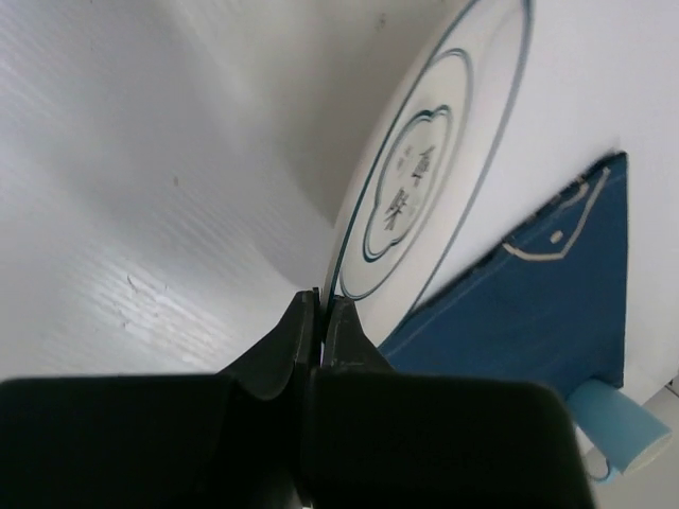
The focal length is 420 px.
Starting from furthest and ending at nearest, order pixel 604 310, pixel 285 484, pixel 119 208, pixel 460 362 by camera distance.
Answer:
1. pixel 604 310
2. pixel 460 362
3. pixel 119 208
4. pixel 285 484

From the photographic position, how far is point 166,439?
0.031 meters

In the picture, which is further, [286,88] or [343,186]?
[343,186]

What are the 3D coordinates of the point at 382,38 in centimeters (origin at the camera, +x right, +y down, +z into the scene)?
(2.0, -10.0, 18.8)

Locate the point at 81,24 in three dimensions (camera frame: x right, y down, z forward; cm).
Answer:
(-8.8, -8.0, 14.1)

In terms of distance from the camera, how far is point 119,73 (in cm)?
15.3

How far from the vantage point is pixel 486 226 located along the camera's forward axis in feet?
0.972

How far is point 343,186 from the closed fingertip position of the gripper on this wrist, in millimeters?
93

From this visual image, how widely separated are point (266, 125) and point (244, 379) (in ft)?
0.456

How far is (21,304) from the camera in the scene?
7.17 inches

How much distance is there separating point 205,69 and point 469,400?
0.170m

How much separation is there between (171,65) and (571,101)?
243mm

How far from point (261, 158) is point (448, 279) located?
17.5 cm

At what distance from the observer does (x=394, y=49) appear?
0.634 feet

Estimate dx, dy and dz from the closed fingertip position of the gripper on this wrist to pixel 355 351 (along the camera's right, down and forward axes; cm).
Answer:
(1.0, 0.4, -5.6)

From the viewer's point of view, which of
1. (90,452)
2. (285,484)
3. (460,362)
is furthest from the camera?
(460,362)

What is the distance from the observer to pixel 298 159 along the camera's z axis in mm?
203

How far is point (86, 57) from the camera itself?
5.75 inches

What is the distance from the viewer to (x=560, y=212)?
325 mm

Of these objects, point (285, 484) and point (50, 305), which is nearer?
point (285, 484)

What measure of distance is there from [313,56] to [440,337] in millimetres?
245

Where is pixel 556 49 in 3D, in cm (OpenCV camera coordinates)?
(12.6, -12.2, 24.0)

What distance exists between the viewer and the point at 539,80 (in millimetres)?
246

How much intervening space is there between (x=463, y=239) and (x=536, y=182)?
0.067 metres

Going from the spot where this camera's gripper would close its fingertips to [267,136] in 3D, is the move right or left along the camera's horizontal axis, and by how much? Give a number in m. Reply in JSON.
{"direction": "left", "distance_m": 0.027}

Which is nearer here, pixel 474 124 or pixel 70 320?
pixel 70 320

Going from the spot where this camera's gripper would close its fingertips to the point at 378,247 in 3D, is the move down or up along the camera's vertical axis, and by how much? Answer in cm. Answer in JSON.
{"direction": "up", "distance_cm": 2.2}
